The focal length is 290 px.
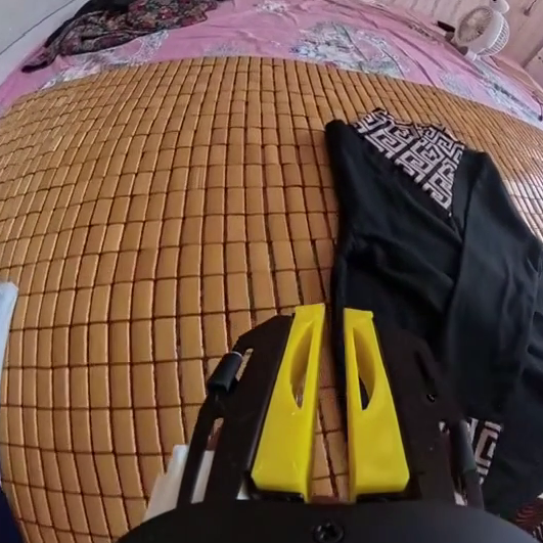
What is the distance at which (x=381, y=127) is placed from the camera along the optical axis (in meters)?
0.424

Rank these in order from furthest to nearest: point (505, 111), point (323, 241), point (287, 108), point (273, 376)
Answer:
1. point (505, 111)
2. point (287, 108)
3. point (323, 241)
4. point (273, 376)

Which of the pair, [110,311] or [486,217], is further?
[486,217]

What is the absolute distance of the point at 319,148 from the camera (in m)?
0.399

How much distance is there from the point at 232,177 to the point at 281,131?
119mm

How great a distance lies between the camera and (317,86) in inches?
19.70

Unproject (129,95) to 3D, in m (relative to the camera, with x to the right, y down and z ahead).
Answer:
(-0.280, -0.326, 0.467)

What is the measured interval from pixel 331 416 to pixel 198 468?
0.207 metres

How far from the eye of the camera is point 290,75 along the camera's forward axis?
0.513 metres

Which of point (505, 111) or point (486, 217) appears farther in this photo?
point (505, 111)

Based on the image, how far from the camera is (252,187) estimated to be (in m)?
0.359

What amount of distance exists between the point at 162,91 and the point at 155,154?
19.0 centimetres

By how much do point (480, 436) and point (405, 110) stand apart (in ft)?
1.906

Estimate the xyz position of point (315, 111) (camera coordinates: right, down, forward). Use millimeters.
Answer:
(61, -269, 448)

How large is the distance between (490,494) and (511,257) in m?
0.340

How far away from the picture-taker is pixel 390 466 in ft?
0.175

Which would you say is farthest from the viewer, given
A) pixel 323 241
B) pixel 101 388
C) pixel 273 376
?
pixel 323 241

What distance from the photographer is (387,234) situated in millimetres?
321

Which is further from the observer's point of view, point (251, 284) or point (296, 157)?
point (296, 157)

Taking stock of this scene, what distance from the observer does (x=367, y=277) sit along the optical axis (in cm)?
30.2

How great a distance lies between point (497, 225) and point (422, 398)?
44.5 centimetres

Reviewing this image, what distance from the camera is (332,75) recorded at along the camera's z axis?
537mm

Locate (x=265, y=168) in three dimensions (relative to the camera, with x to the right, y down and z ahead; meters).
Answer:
(-0.012, -0.136, 0.376)
